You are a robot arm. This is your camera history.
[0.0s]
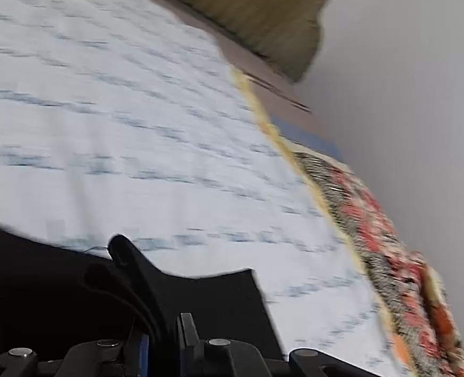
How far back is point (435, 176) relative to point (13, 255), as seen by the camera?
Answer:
~165.1 cm
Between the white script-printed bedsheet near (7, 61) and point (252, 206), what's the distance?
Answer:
~30.5 cm
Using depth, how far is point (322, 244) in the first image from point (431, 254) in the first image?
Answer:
~149.2 cm
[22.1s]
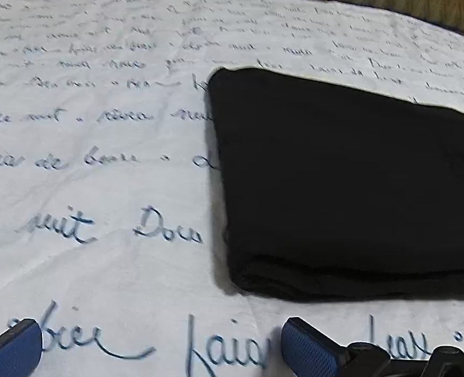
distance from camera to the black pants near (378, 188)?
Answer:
~21.3 cm
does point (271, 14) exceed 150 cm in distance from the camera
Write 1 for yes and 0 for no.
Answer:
0
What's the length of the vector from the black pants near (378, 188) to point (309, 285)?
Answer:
~7.9 cm
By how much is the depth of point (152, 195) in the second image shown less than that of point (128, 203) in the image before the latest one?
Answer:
7.3 cm
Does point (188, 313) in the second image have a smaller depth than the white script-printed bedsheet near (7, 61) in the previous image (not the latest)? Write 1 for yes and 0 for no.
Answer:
1
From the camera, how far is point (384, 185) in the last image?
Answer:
~21.7 cm
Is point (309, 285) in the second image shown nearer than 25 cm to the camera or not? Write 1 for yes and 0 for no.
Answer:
1
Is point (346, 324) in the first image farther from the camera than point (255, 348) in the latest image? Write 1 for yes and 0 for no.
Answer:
1
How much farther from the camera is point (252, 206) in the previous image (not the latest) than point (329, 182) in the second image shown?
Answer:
25.4 cm
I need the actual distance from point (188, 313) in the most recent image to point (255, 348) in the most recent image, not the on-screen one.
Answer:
~3.2 cm
